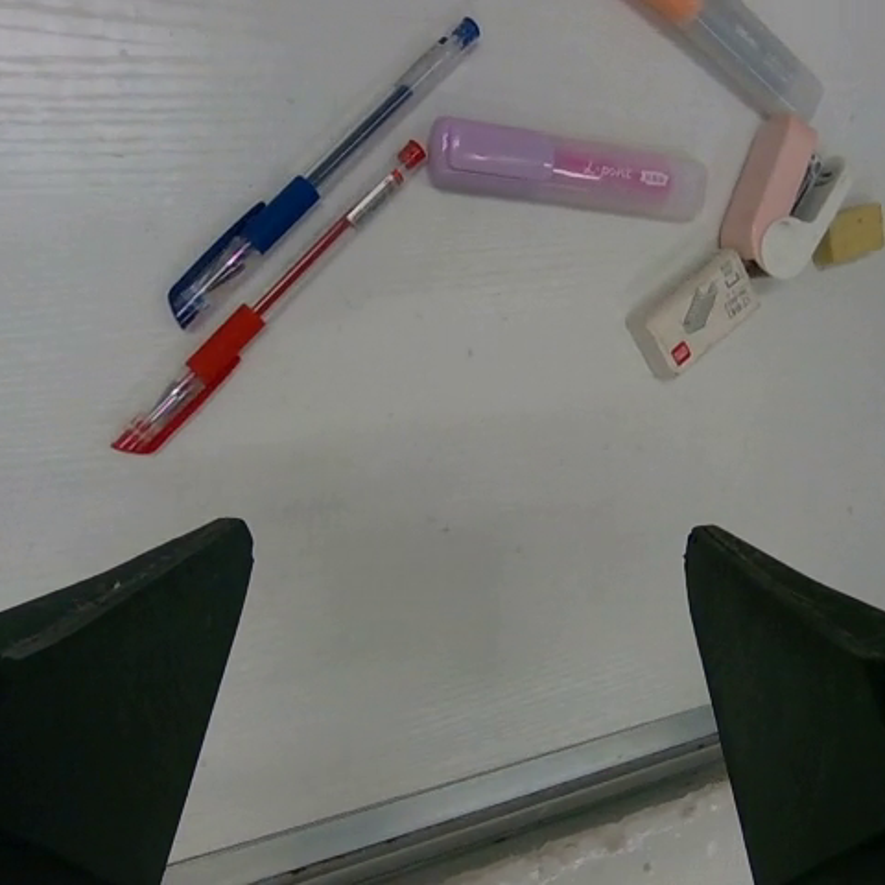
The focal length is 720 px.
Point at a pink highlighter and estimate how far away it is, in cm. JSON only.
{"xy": [474, 157], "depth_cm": 25.9}
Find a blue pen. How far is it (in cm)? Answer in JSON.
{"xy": [253, 235], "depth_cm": 24.0}
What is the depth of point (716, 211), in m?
0.314
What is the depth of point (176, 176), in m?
0.235
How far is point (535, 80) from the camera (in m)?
0.272
